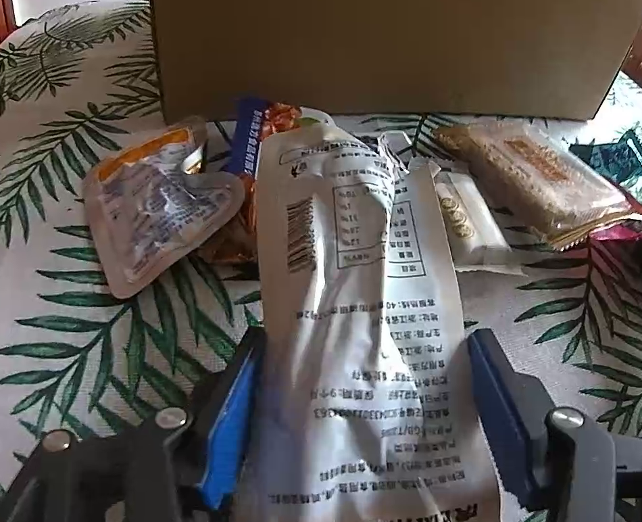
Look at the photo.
Tell me the distance from the camera to the white bar at column 465, row 220. (in inches)
approximately 6.2 inches

Relative to the camera, is the brown cardboard box at column 377, row 4 farther off than the long white snack pouch at column 357, row 322? Return a boolean.
true

is the camera less than 10 inches away from the silver-orange packet at column 154, row 214
Return a boolean.
true

